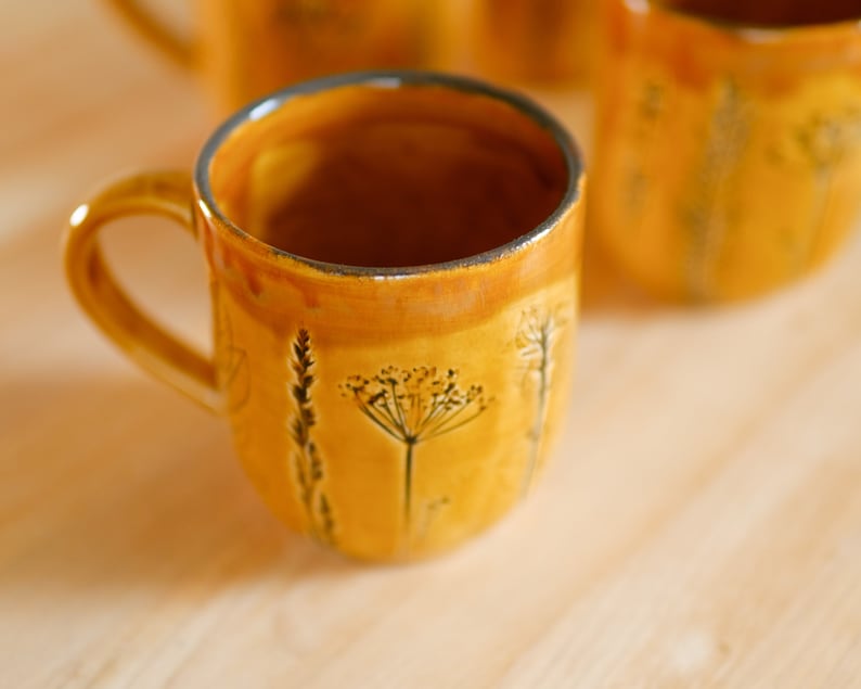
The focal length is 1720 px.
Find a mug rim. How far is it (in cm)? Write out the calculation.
Position in the image: (393, 83)
Opposite edges: (194, 167), (581, 161)
Size in the image = sqrt((581 - 194)^2 + (167 - 161)^2) = 387 px
True size: about 8.4 cm
Depth = focal length * true size / size in the image = 1720 * 8.4 / 387 = 37.3 cm
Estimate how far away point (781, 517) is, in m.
0.404
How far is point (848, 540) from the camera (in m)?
0.398
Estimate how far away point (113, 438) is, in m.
0.422
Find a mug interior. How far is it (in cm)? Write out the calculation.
Position in the image: (387, 174)
Opposite edges: (208, 177), (569, 170)
Size in the image = sqrt((569 - 208)^2 + (177 - 170)^2) = 361 px
True size: about 8.3 cm
Depth = focal length * true size / size in the image = 1720 * 8.3 / 361 = 39.5 cm
